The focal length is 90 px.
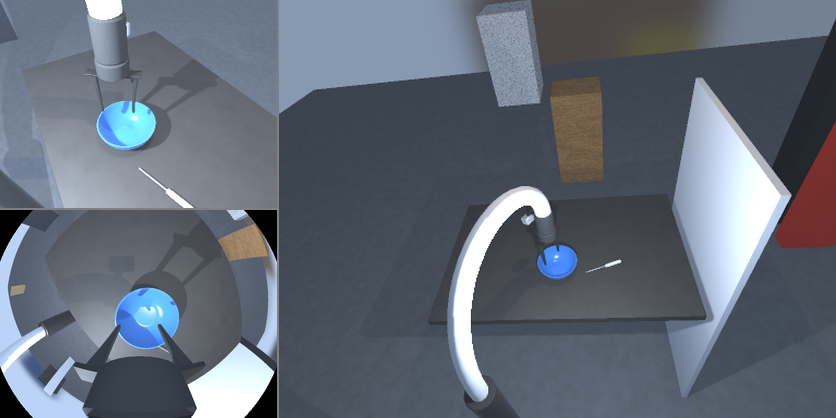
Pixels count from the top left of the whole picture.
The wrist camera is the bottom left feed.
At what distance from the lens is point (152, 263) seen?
0.21 metres

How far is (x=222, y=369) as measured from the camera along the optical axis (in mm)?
293

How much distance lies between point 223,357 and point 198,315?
367mm

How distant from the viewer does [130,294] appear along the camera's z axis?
182 mm

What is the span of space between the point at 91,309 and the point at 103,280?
90 mm

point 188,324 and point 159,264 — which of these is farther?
point 188,324

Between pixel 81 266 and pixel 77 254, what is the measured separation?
0.05 metres

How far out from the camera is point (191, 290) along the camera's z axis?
22.6 cm

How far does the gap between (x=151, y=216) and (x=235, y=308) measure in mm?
463

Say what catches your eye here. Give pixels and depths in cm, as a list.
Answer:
- bowl (146, 317): 24.4 cm

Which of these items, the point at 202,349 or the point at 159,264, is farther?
the point at 202,349

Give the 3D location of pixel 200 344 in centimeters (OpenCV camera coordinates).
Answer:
(22.9, 11.3, 27.5)

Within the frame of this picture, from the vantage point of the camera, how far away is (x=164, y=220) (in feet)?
0.55

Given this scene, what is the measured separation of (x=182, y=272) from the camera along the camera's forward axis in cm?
21.3

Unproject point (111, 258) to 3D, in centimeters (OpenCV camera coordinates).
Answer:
(-7.1, -14.8, 20.6)

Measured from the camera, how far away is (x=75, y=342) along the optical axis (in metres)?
1.19

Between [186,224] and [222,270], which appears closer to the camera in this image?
[186,224]

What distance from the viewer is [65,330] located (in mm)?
1135
